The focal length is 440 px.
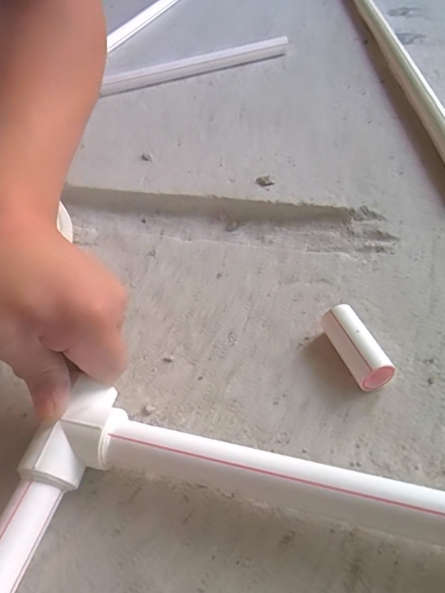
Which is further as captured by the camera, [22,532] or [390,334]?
[390,334]

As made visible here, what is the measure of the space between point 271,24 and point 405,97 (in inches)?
16.28

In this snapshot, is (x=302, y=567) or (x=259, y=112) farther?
(x=259, y=112)

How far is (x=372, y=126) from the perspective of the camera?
53.9 cm

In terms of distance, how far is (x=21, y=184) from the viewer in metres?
0.269

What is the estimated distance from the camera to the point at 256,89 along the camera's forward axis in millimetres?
654

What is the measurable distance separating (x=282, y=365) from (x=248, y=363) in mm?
25

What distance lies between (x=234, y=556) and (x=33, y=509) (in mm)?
112

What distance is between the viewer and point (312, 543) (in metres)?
0.239

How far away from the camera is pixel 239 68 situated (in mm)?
703

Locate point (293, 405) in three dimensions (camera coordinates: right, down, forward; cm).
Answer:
(4.7, 7.3, 29.7)

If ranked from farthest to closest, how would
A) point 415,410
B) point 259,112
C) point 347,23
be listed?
point 347,23, point 259,112, point 415,410

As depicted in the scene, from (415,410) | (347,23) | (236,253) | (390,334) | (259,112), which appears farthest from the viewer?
(347,23)

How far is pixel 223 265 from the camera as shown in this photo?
0.397 meters

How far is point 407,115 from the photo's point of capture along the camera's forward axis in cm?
55.4

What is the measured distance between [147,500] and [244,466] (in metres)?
0.069

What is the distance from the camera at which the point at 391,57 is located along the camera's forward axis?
2.116 ft

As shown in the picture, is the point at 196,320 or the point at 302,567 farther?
the point at 196,320

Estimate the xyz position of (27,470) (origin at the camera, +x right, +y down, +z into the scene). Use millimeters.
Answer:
(-108, 97, 247)

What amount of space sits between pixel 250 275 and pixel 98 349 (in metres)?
0.176

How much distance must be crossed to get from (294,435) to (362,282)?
5.85 inches

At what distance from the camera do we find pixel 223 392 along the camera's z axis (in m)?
0.308

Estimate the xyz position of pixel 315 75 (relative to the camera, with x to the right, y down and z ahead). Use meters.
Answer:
(0.141, -0.335, 0.674)
